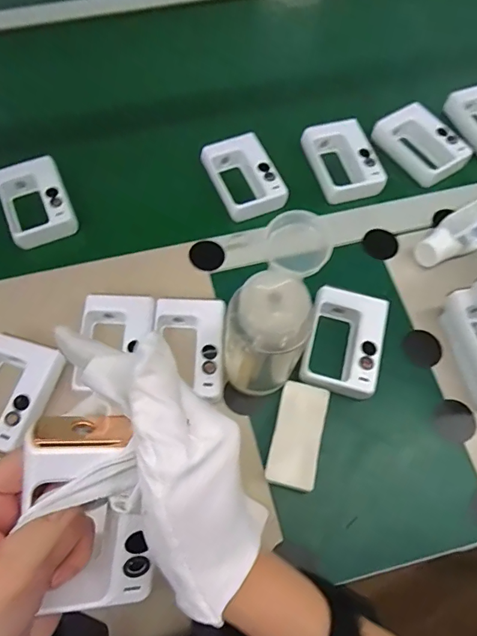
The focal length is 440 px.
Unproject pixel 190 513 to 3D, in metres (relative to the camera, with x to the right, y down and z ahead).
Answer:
(-0.020, 0.079, 0.176)

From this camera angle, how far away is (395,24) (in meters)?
0.84

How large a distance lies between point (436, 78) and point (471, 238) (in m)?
0.60

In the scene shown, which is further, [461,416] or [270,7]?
[270,7]

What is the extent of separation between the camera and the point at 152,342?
6.71 inches

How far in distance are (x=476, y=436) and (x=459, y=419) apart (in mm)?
19

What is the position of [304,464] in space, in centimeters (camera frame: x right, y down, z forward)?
(5.5, 12.3, 36.6)

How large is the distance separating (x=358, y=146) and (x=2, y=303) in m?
0.42

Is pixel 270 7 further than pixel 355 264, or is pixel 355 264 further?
pixel 270 7

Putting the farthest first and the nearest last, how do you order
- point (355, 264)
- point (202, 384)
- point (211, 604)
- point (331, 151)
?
1. point (331, 151)
2. point (355, 264)
3. point (202, 384)
4. point (211, 604)

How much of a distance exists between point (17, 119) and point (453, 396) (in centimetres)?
90.3

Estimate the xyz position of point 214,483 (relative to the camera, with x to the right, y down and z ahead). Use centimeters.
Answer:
(-1.0, 7.0, 18.4)

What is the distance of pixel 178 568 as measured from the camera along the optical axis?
17.9cm

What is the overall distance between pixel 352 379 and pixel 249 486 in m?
0.13

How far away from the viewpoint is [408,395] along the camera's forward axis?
1.356ft

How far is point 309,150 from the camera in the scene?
0.53 m

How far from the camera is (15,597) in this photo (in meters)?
0.17

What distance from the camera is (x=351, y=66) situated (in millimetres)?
858

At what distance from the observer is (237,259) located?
0.47 meters

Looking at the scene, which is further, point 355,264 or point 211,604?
point 355,264

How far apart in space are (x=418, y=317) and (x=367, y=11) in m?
0.67

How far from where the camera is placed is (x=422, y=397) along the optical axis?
0.41 meters

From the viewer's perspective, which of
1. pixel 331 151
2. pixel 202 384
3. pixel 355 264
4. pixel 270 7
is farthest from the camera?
pixel 270 7
